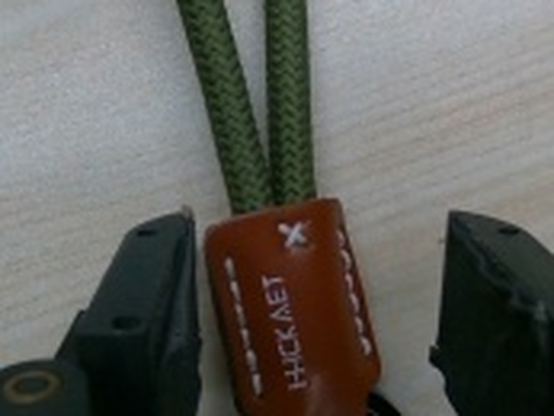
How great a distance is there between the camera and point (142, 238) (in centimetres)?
9.4

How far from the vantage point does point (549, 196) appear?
0.141 metres

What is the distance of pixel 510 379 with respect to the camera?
0.080 metres

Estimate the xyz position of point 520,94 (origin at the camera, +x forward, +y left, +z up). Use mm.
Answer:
(140, -49, 23)

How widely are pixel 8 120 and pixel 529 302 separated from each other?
10.7cm

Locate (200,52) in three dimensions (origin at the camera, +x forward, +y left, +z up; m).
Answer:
(0.129, 0.014, 0.029)

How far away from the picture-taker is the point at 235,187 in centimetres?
13.0

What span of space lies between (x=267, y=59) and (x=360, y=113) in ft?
0.071

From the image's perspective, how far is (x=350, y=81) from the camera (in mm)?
139

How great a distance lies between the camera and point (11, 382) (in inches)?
2.66

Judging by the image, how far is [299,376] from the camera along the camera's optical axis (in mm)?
122

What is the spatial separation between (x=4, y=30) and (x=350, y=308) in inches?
3.46

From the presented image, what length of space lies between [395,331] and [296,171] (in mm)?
38

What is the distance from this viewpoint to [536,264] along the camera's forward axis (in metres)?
0.085

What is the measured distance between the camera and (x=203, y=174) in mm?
140

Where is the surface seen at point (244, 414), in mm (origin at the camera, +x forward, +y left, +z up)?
(124, 6, -37)

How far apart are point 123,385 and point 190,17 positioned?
78mm

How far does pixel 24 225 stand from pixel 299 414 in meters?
0.066
